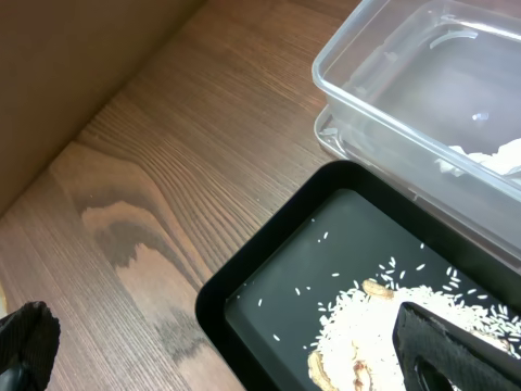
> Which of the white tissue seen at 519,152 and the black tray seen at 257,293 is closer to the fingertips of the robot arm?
The black tray.
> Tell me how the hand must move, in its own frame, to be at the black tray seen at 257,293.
Right: 2.9 cm / down: 14.8 cm / forward: 17.8 cm.
